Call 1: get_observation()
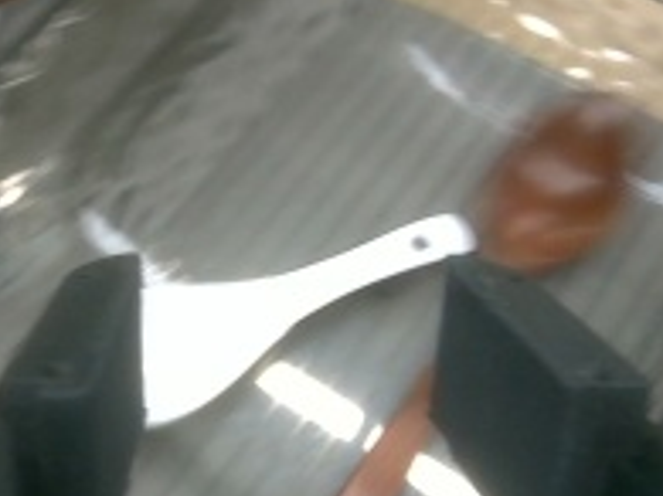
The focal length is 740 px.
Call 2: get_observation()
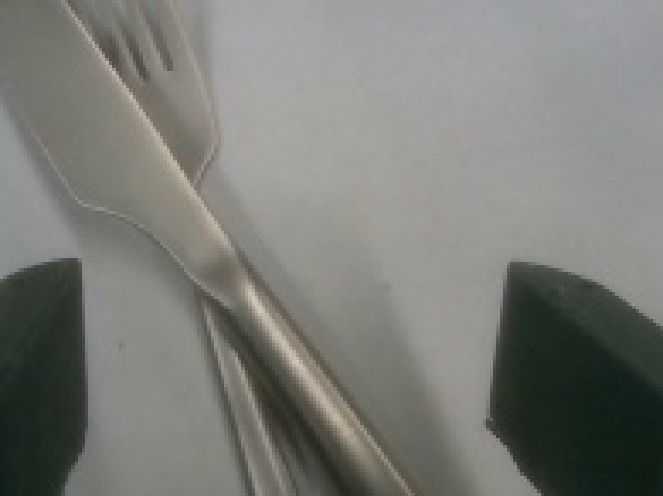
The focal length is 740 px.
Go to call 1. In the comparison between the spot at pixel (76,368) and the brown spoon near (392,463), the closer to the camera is the spot at pixel (76,368).
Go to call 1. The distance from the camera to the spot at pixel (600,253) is 26 cm.
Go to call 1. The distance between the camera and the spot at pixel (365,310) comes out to 24 cm.
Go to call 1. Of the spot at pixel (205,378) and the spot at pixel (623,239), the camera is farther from the spot at pixel (623,239).
